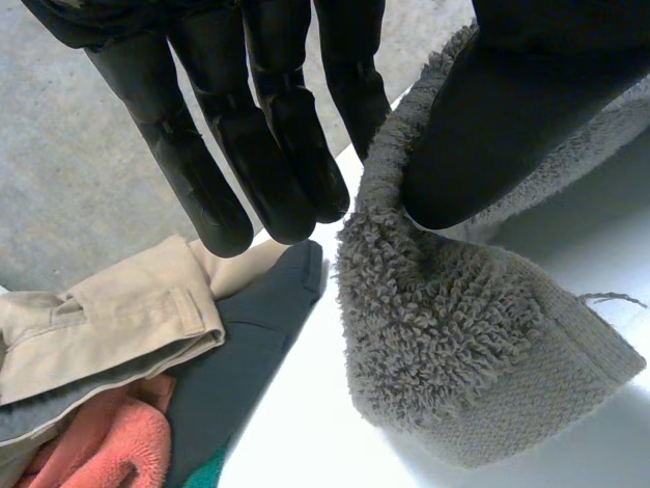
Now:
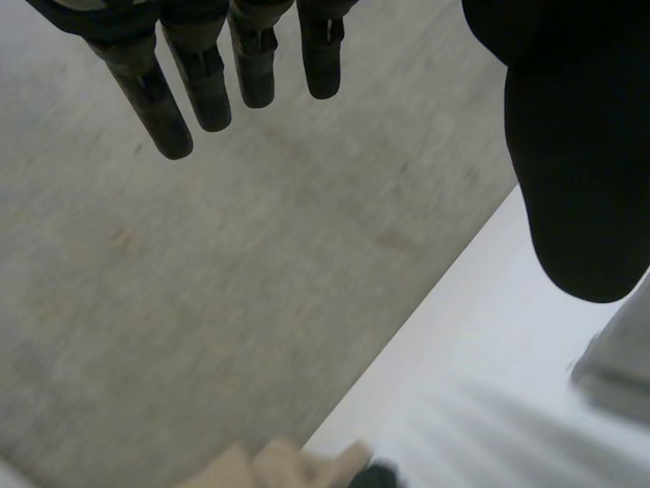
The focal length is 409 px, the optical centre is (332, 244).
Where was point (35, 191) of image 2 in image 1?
out of view
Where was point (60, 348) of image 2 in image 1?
out of view
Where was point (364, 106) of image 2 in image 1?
out of view
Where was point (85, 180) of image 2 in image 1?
out of view
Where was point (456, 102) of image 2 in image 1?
out of view
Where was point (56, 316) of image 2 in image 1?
out of view
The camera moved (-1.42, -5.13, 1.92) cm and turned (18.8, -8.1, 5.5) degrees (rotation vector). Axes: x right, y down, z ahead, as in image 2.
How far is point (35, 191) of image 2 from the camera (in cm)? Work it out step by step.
In image 1: out of view, so can't triangulate
Depth ≈ 58.5 cm
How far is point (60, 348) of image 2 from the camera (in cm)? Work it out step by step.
In image 1: out of view, so can't triangulate
Depth ≈ 57.7 cm
